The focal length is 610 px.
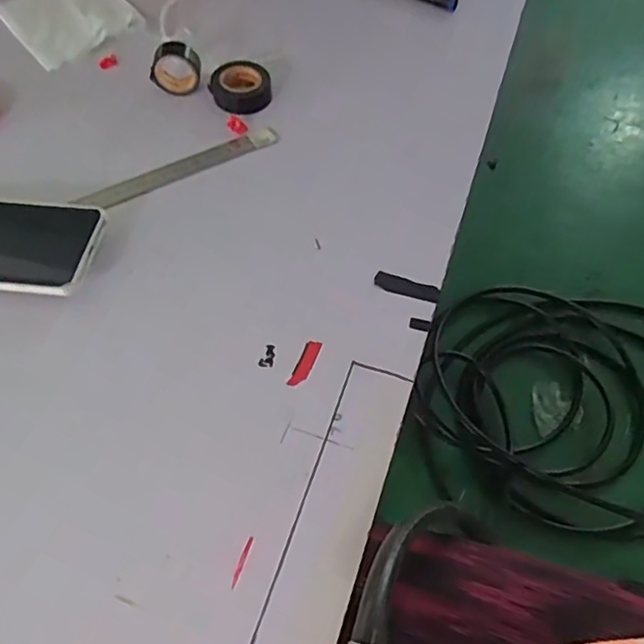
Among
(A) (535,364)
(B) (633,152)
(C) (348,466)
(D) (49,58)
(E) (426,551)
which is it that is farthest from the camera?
(B) (633,152)

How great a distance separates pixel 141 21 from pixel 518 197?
1.287m

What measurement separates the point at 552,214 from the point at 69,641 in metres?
1.589

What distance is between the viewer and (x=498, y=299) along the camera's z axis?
1303mm

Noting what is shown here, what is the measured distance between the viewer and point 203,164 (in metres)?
0.524

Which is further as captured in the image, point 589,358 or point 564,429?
point 589,358

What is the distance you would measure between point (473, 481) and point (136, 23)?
2.857 ft

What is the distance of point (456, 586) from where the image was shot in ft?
1.345

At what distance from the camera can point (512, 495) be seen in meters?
1.059

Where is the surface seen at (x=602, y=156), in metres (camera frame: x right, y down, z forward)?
(0.765, -0.449, 1.638)

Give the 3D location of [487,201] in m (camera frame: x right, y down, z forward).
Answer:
(0.464, -0.336, 1.690)

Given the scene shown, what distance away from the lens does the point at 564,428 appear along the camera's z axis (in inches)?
44.59

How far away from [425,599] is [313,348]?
7.44 inches

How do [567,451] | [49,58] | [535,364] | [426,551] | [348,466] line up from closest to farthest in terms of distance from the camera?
[348,466] < [426,551] < [49,58] < [567,451] < [535,364]

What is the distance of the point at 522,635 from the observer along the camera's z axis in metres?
0.390

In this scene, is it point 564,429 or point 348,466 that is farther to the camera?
point 564,429

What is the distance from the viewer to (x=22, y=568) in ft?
1.683

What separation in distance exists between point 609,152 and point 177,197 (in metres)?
1.491

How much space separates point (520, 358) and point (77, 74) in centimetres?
94.8

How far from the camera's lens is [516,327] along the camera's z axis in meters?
1.275

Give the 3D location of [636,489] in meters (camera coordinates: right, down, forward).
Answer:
(0.560, 0.299, 1.040)

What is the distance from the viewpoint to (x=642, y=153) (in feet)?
5.433

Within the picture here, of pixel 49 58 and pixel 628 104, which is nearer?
pixel 49 58
